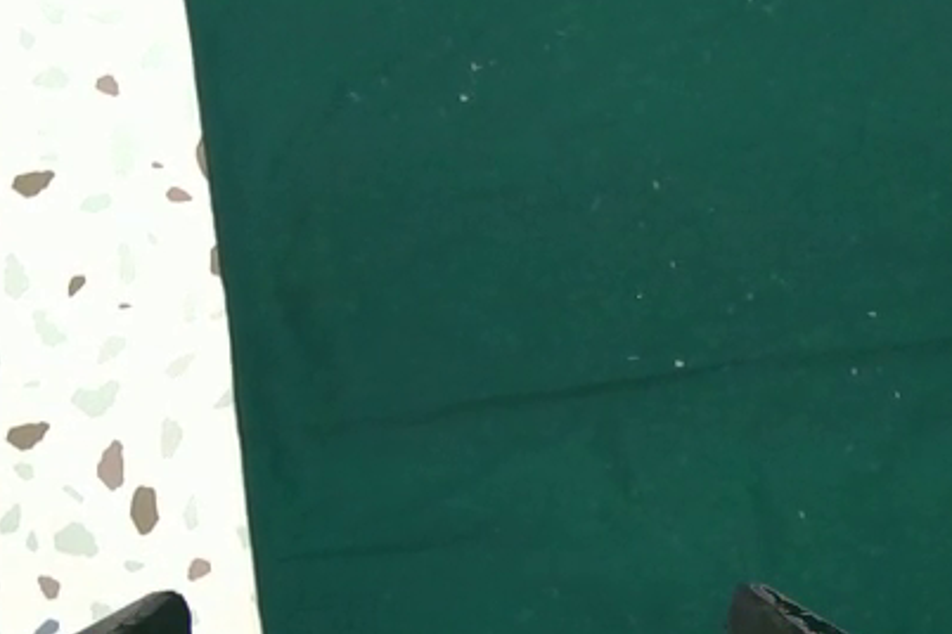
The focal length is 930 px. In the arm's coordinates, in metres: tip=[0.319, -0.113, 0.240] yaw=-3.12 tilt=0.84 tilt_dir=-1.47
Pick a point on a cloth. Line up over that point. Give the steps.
Cloth: pixel (702, 233)
Where the gripper would land: (534, 508)
Error right in the picture ≈ 0.067 m
Error up in the picture ≈ 0.110 m
Picture right, in the arm's axes = (cos(yaw), sin(yaw)) = (cos(-3.12), sin(-3.12)) = (-1.000, -0.022)
Picture up, in the arm's axes = (-sin(yaw), cos(yaw)) = (0.022, -1.000)
Move = error right * picture right + error up * picture up = 0.067 * (-1.000, -0.022) + 0.110 * (0.022, -1.000) = (-0.065, -0.111) m
Target = tip + move = (0.319, -0.113) + (-0.065, -0.111) = (0.254, -0.224) m
Length of the move = sqrt((-0.065)^2 + (-0.111)^2) = 0.129 m
Lined up already (within 0.02 m)? 0.129 >= 0.02, so no
